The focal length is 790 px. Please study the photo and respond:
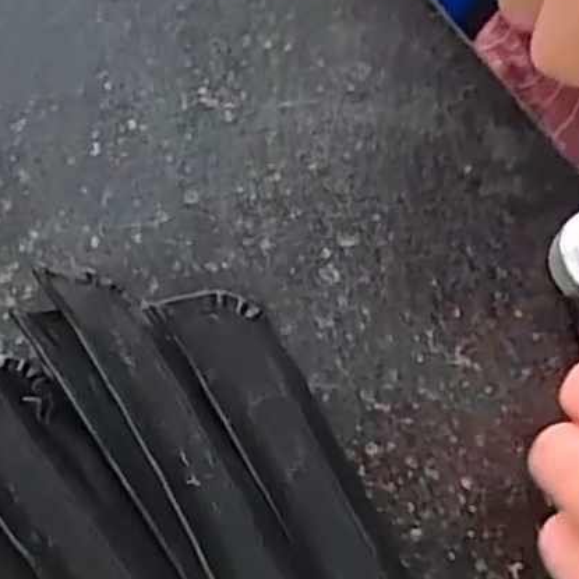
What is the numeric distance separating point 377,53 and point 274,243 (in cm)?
7.4

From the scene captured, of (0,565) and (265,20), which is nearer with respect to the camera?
(0,565)

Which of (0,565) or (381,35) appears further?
(381,35)

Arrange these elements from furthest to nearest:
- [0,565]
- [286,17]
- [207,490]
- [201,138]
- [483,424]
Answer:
[286,17] → [201,138] → [483,424] → [207,490] → [0,565]

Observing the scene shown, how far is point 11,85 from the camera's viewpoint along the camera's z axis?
228mm

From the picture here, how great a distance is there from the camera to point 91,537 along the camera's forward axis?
16.5 centimetres

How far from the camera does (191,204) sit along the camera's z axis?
222mm

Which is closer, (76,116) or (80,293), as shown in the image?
(80,293)

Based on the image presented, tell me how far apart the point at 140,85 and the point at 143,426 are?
4.21 inches

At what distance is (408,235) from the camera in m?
0.228

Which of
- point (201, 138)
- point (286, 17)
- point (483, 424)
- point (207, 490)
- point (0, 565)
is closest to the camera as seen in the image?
point (0, 565)

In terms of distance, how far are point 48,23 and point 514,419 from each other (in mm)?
175

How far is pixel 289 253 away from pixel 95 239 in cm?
5.3

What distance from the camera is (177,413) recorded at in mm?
187

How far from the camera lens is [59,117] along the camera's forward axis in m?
0.226

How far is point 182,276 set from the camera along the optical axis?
0.211m

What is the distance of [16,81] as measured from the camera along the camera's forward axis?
229mm

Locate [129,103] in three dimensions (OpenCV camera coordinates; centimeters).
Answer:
(-4.8, -5.4, 23.3)

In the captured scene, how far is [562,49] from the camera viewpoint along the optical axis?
18.7cm

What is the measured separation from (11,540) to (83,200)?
9.9cm

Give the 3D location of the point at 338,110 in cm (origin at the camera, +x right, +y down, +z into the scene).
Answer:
(1.3, -5.1, 24.3)

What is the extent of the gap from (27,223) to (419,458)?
0.120 meters

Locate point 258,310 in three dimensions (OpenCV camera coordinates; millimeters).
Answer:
(-9, 6, 207)
